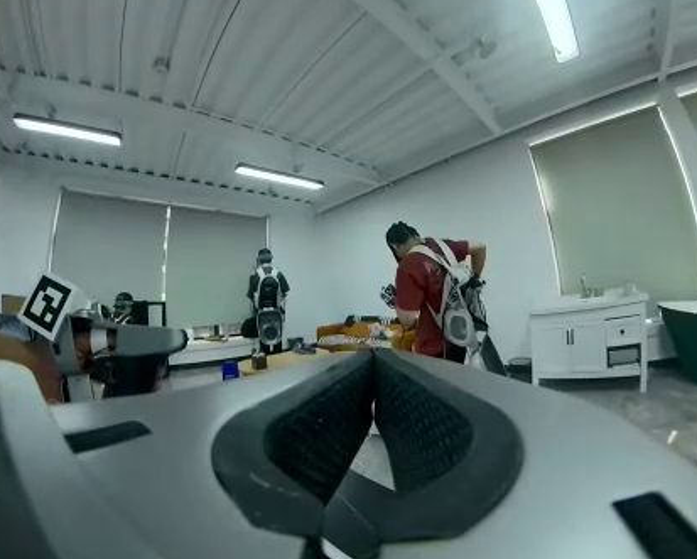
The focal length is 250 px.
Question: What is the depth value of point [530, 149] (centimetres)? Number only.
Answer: 228

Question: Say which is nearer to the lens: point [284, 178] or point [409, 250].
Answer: point [409, 250]

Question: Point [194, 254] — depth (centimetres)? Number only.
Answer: 403

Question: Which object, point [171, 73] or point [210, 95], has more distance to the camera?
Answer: point [210, 95]

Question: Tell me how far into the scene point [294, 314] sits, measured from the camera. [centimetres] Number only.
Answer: 502

